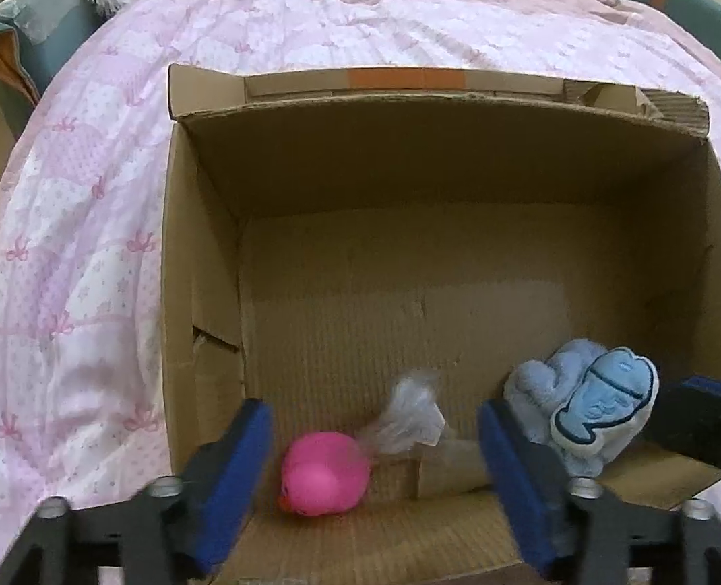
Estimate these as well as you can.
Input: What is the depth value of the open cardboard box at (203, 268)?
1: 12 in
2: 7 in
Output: 2
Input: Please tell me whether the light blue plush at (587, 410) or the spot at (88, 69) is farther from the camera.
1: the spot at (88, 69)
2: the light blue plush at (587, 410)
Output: 1
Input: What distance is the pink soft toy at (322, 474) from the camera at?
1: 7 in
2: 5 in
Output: 1
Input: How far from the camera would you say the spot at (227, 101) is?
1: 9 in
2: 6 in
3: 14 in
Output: 1
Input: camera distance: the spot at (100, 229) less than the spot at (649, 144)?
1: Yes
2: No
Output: 2
